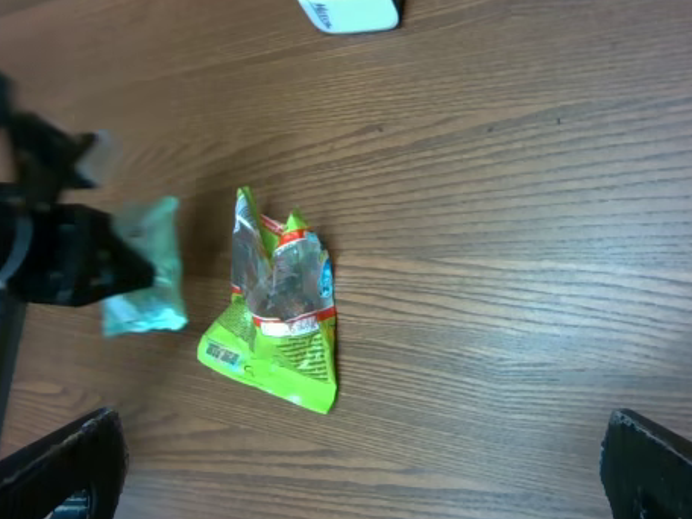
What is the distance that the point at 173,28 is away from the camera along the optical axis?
1.964 ft

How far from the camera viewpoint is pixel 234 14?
55.2 cm

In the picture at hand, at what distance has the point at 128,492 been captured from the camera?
51.9cm

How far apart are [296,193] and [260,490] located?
0.274 meters

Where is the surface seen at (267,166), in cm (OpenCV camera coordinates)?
(-7.8, -9.3, 49.5)

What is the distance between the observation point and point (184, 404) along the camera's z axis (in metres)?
0.500

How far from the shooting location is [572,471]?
1.082 ft

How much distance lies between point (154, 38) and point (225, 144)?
8.13 inches

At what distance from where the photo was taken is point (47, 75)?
0.713 m

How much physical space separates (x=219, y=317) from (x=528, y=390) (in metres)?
0.278

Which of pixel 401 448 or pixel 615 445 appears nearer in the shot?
pixel 615 445

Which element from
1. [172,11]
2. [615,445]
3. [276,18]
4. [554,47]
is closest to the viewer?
[615,445]

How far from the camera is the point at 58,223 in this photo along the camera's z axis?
0.337 meters

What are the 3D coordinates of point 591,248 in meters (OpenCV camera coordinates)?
(0.175, -0.008, 0.345)

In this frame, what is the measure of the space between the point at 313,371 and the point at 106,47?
0.532 metres

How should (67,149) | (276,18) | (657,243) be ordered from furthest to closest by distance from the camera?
(276,18)
(67,149)
(657,243)

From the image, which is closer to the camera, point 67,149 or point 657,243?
point 657,243

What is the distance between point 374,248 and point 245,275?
112mm

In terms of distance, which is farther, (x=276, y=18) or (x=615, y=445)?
(x=276, y=18)

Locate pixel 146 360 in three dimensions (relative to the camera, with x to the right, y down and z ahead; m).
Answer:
(-0.213, 0.108, 0.534)

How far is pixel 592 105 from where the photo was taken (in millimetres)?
358

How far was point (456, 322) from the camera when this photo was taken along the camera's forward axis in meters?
0.383

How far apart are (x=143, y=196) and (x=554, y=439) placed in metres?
0.490
